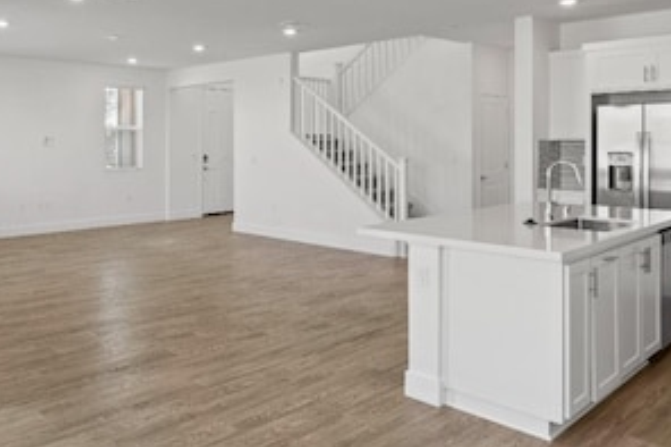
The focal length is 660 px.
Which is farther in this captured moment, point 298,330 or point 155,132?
point 155,132

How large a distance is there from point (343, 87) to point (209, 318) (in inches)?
234

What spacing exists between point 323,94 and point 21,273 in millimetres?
5313

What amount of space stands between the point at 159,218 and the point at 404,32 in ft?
18.8

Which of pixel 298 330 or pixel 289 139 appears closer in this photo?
pixel 298 330

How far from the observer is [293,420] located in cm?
356

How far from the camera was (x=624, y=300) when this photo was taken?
412 centimetres

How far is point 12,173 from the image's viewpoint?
9.24m

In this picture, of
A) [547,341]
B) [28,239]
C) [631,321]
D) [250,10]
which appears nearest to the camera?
[547,341]

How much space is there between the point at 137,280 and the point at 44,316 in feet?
4.85

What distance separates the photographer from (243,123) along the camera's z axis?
1012 cm

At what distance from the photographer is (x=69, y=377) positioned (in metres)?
3.97

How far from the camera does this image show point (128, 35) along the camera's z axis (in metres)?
7.43

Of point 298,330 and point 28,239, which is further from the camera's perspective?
point 28,239

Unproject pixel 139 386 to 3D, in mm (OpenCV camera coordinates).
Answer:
(-1178, 956, 3899)

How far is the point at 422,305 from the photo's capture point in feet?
12.8

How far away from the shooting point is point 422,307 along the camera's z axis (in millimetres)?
3905

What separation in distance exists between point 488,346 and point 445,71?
21.0 feet

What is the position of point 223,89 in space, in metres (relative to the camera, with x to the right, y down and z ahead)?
(-2.13, -2.52, 11.97)

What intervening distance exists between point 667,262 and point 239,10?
4.06 metres

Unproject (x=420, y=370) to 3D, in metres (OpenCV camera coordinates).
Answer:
(0.44, 0.80, 3.93)

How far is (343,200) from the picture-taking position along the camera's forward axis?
894 centimetres

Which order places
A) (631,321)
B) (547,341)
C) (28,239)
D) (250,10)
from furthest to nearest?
(28,239) → (250,10) → (631,321) → (547,341)
